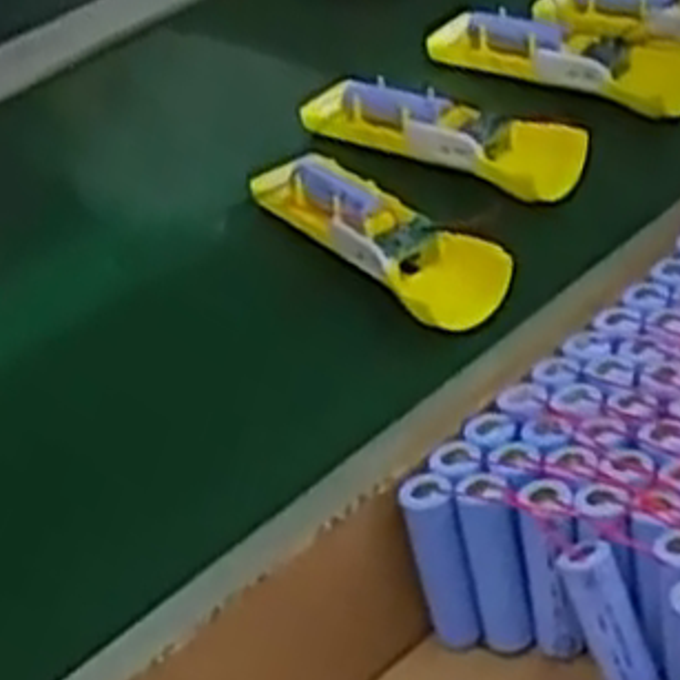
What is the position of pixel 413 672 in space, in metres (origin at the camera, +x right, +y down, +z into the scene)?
(0.026, 0.117, 0.514)

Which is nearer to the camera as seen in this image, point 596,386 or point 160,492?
point 596,386

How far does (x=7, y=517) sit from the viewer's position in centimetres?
76.2

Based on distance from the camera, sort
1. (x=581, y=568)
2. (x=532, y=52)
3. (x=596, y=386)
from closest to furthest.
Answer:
(x=581, y=568), (x=596, y=386), (x=532, y=52)

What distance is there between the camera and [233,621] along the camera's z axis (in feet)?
1.50

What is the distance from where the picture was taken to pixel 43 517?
2.495 feet

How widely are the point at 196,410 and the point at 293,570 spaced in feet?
0.92

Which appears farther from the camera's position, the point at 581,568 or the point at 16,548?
the point at 16,548

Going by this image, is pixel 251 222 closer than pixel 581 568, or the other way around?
pixel 581 568

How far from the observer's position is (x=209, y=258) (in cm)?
74.8

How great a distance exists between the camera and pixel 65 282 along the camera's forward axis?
0.77m

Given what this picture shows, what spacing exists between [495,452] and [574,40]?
37.0 cm

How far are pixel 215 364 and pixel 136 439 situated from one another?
59 mm

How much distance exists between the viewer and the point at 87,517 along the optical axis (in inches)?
29.78

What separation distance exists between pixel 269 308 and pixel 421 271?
0.08 m

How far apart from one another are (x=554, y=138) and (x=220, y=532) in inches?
10.03

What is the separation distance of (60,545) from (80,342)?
0.10 meters

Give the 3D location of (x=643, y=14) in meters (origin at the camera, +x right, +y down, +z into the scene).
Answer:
(0.168, -0.180, 0.822)

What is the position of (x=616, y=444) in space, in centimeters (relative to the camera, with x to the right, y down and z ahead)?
(9.3, 3.5, 49.3)

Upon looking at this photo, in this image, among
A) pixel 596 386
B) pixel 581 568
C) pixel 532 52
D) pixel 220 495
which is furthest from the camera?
pixel 532 52

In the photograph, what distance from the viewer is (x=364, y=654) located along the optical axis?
0.50m

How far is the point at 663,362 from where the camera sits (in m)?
0.52

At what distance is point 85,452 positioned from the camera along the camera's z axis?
0.76 metres
